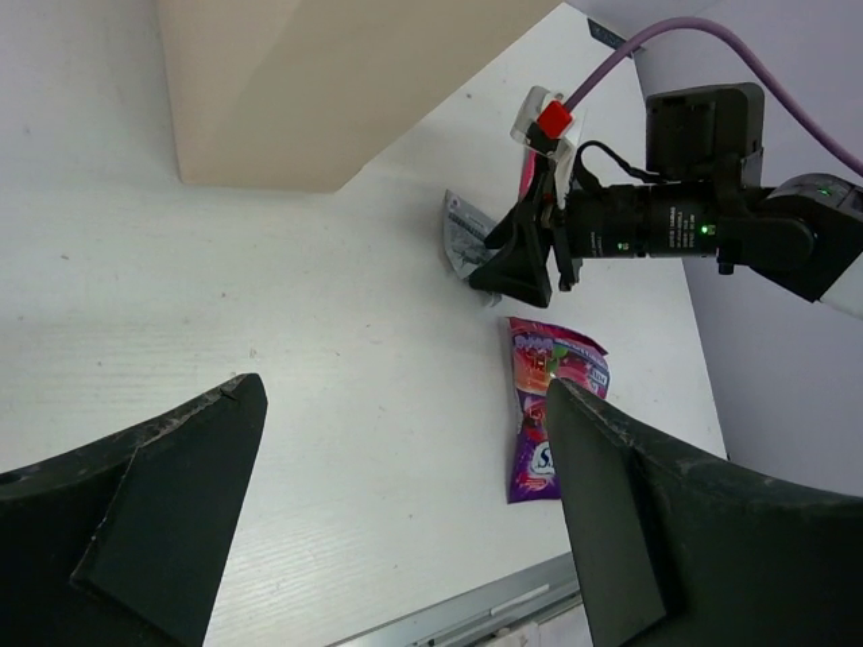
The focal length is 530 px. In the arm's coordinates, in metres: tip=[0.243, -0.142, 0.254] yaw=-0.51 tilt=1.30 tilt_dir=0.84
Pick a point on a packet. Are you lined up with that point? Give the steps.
Packet: at (549, 351)
Going straight down, the gripper lands at: (180, 454)
Error right in the picture: about 0.308 m
Error up in the picture: about 0.113 m
Picture right, in the arm's axes = (cos(yaw), sin(yaw)) = (cos(-0.51), sin(-0.51)) = (0.873, -0.488)
Picture up, in the arm's axes = (-sin(yaw), cos(yaw)) = (0.488, 0.873)
Move = error right * picture right + error up * picture up = 0.308 * (0.873, -0.488) + 0.113 * (0.488, 0.873) = (0.324, -0.052) m
Target = tip + move = (0.243, -0.142) + (0.324, -0.052) = (0.567, -0.194) m
Distance to move = sqrt(0.324^2 + (-0.052)^2) = 0.328 m
Lined up (within 0.02 m)? 0.328 >= 0.02, so no
